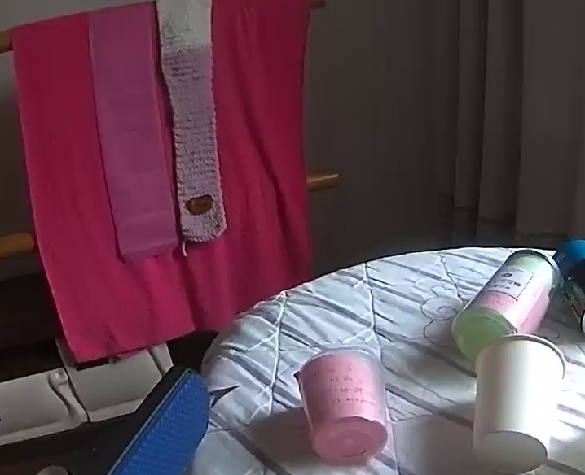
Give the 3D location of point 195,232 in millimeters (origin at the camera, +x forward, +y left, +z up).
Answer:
(1165, 228, 12)

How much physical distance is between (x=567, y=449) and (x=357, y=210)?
1340 mm

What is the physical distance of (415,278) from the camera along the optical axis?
586 millimetres

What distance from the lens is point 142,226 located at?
1.14 meters

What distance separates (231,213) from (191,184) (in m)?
0.12

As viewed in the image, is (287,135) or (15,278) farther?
(15,278)

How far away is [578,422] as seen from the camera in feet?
1.08

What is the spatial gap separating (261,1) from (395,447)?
3.427 feet

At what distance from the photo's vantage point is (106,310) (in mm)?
1154

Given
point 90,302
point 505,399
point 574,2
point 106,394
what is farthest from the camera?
point 106,394

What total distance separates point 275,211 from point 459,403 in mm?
901

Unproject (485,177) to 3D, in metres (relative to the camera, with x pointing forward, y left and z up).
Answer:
(1.305, -0.526, 0.166)

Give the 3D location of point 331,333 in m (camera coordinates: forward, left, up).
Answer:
(0.500, -0.037, -0.097)

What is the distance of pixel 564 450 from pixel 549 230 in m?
0.98

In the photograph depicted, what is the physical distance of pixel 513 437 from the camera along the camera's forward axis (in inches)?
11.25

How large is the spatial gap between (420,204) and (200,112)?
0.88 meters

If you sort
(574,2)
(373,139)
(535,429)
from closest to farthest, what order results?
(535,429)
(574,2)
(373,139)

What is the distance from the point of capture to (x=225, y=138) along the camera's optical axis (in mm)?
1155

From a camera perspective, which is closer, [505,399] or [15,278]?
[505,399]

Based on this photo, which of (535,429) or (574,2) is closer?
(535,429)

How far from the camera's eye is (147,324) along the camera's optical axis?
1201mm

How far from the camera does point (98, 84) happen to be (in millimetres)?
1036

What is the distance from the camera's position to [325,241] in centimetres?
162.6
